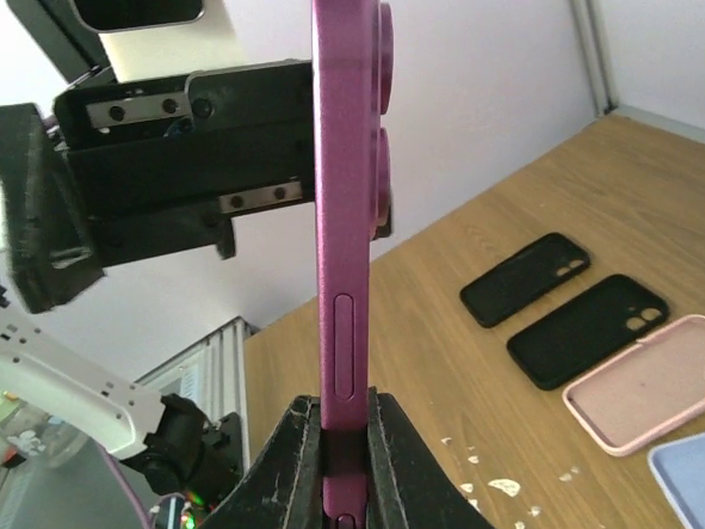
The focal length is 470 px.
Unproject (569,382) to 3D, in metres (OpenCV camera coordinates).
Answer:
(0.214, 0.116, 0.462)

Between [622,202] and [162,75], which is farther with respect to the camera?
[622,202]

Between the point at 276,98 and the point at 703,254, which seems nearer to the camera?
the point at 276,98

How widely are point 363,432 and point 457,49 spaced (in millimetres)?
721

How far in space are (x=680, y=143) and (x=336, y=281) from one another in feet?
2.341

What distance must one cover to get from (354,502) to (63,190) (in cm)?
14.9

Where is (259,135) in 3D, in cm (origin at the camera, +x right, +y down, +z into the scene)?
(-3.8, -5.3, 18.9)

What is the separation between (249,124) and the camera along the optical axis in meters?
0.183

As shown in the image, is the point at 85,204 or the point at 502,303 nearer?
the point at 85,204

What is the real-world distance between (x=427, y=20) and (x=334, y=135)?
0.689 metres

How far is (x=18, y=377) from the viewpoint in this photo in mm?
414

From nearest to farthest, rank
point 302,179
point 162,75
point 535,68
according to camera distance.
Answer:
point 162,75
point 302,179
point 535,68

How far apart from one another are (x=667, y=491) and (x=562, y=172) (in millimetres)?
461

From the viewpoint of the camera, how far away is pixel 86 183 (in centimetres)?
17.7

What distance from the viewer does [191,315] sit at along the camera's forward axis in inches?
32.52

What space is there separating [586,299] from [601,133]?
333 millimetres

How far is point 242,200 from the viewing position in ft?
0.662

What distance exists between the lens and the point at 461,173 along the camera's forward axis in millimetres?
794

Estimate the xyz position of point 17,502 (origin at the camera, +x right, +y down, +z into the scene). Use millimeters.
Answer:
(-583, 412, 795)

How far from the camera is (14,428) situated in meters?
0.737

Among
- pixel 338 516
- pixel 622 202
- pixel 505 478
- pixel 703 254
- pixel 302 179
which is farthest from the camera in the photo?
pixel 622 202

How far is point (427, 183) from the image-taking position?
31.08 inches

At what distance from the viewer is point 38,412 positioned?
0.753 m
